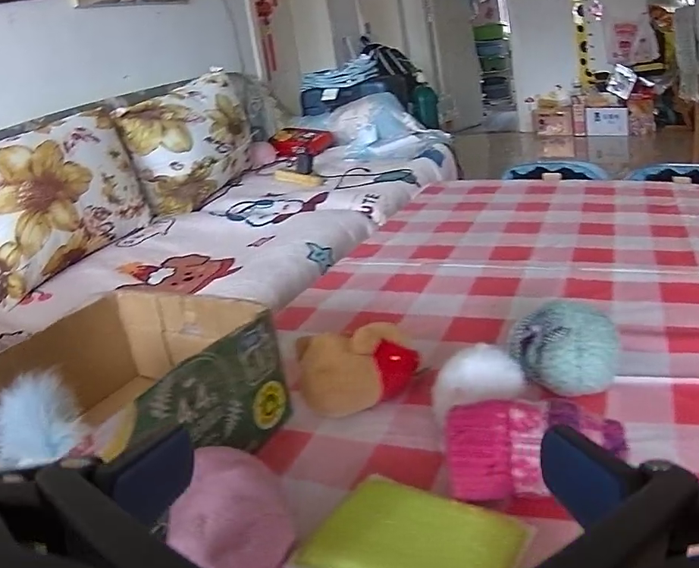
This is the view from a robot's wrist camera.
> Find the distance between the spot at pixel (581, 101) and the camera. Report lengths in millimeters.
Approx. 3650 mm.
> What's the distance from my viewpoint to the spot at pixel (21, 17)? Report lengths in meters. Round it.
Approx. 1.27 m.
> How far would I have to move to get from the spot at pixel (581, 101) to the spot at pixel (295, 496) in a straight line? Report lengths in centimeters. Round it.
Approx. 397 cm.
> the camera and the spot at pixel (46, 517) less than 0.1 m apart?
Yep.
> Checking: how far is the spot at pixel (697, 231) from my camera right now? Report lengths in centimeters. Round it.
Approx. 68 cm.
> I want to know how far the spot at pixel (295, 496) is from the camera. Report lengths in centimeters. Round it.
Approx. 36 cm.
